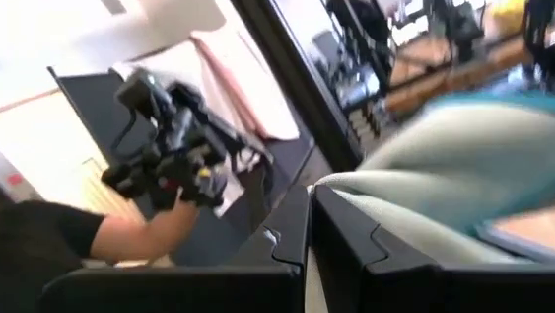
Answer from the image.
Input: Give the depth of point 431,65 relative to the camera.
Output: 56.7 in
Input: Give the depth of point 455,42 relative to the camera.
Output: 54.4 in
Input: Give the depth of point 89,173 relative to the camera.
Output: 104.0 in
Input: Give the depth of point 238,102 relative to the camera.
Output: 126.3 in
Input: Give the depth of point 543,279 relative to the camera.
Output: 1.3 in
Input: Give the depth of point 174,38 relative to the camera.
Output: 144.9 in
